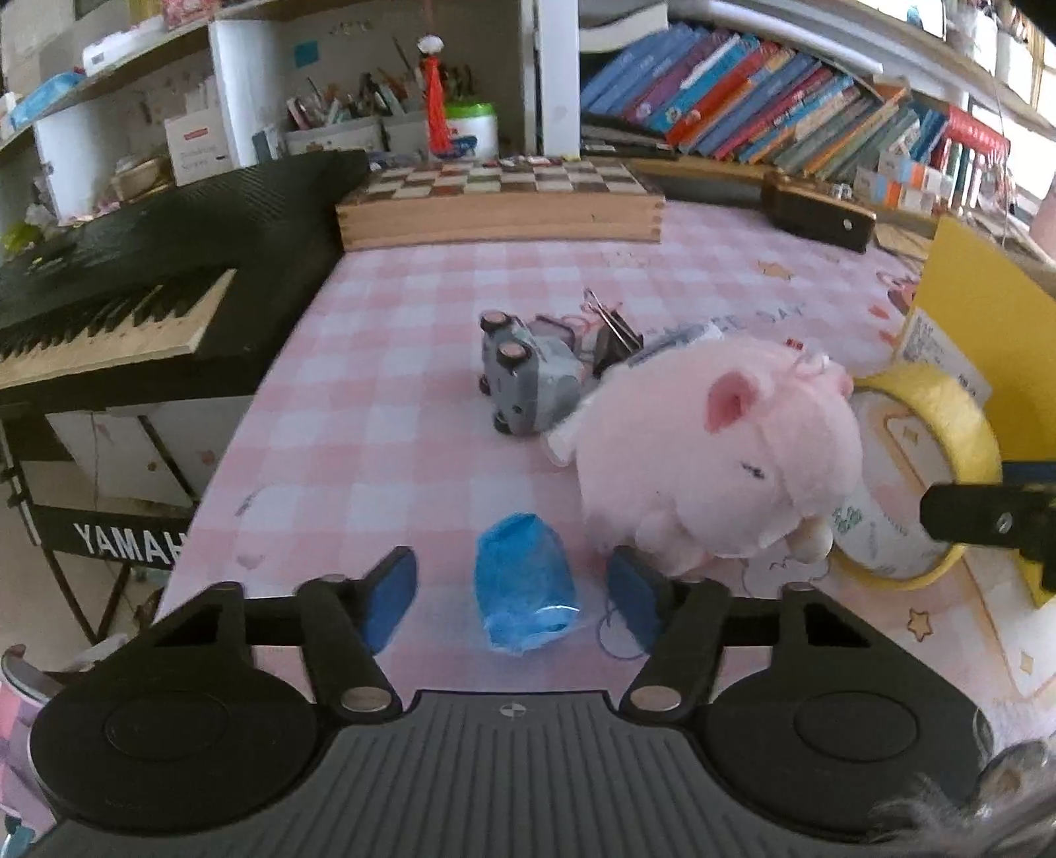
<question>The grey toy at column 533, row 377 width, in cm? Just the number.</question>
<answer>4.5</answer>
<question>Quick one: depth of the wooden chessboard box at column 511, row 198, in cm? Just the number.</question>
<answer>37.8</answer>
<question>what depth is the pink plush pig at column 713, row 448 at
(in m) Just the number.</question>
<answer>0.118</answer>
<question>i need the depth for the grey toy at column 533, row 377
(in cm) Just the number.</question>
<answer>20.8</answer>
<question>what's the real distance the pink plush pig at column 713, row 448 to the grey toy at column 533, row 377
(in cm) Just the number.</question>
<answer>10.3</answer>
